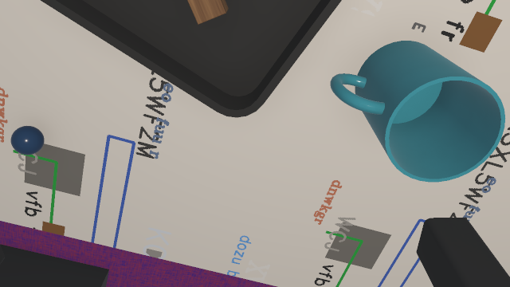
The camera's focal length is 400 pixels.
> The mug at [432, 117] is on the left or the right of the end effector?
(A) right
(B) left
A
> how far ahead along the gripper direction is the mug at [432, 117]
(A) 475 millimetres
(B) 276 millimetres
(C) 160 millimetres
B
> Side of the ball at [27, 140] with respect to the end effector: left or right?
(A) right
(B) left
B
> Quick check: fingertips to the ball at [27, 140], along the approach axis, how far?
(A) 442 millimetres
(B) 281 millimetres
B
